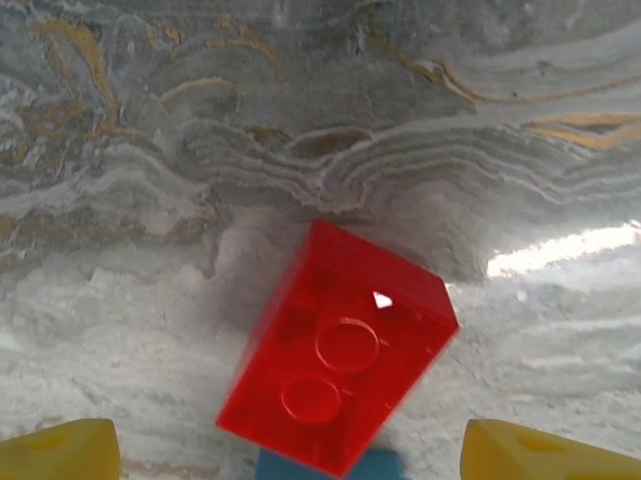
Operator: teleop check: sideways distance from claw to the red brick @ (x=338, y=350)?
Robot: The left/right gap between the gripper fingers and the red brick @ (x=338, y=350) measures 0.4 inches right.
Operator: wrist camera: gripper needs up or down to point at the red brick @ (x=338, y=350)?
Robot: In the wrist camera frame, the gripper points at the red brick @ (x=338, y=350) by going up.
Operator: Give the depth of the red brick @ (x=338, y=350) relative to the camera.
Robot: The scene depth at the red brick @ (x=338, y=350) is 4.0 inches.
